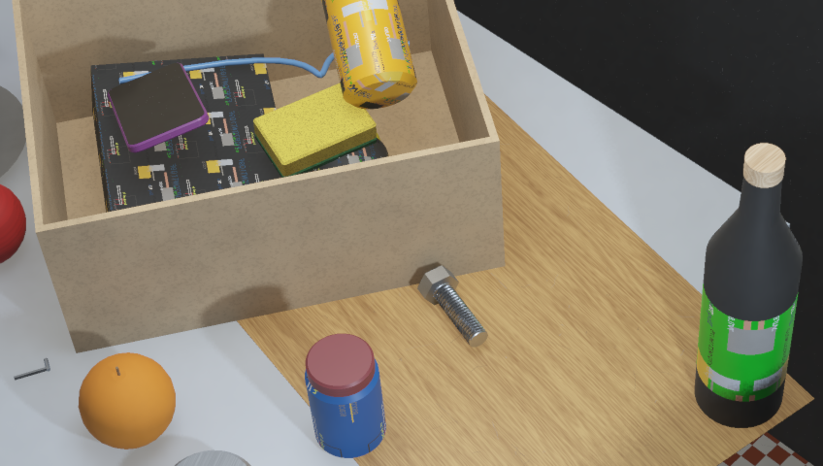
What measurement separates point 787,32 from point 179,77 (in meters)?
0.699

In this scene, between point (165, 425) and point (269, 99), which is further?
point (269, 99)

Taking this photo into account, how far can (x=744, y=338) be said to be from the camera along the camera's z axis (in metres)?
1.522

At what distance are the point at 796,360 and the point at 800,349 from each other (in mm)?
28

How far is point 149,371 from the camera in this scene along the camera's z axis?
161.2cm

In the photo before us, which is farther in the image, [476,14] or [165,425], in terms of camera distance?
[476,14]

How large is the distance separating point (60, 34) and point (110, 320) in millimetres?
305

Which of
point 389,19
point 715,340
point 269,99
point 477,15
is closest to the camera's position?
point 715,340

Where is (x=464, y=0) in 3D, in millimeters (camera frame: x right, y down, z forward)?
(71, -310, 2523)

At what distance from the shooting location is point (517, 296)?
1726mm

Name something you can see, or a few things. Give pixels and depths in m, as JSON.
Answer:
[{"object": "bottle", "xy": [748, 301], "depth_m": 1.485}, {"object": "sponge", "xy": [313, 132], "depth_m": 1.712}]

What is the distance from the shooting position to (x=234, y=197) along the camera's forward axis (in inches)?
63.22

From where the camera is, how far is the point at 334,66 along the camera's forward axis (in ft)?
6.314

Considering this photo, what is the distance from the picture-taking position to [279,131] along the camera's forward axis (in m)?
1.713

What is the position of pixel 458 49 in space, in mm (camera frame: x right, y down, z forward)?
(43, -166, 1718)

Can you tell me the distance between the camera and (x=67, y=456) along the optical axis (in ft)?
5.398

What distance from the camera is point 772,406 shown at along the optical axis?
63.29 inches

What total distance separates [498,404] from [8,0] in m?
0.752
